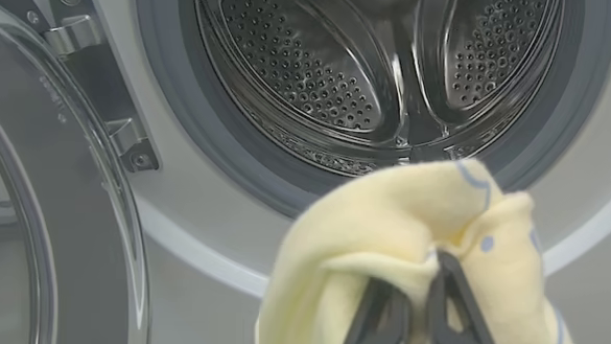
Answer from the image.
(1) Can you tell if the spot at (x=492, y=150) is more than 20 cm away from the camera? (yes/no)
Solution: yes
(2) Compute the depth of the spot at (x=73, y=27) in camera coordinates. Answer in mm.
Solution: 372 mm
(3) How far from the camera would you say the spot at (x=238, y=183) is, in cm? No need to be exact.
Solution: 43 cm
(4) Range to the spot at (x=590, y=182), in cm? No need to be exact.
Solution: 38 cm
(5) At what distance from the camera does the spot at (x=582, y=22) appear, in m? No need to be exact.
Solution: 0.33 m
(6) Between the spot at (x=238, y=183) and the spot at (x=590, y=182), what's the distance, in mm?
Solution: 286 mm
